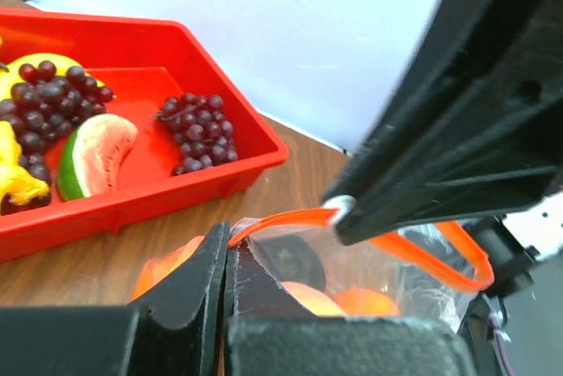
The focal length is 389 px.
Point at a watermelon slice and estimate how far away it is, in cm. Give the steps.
Position in the image: (98, 153)
Opposite edges: (64, 145), (119, 170)
Apparent size = √((119 − 64)² + (170 − 145)²) = 60 px
Real size ≈ 6.2 cm
Distance from the camera = focal length × real size / apparent size = 389 × 6.2 / 60 = 40.2 cm
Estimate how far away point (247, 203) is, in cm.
50.2
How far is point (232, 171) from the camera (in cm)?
41.2
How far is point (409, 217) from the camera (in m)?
0.151
